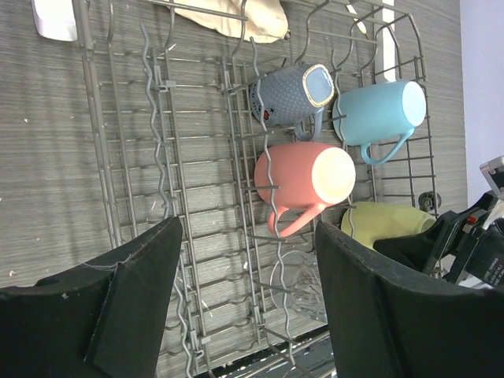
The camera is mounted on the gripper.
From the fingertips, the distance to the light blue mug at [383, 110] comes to 326 millimeters.
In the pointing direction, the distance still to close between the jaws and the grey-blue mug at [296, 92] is 206 millimeters.
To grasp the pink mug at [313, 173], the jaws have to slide right.
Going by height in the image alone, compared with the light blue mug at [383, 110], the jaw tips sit lower.
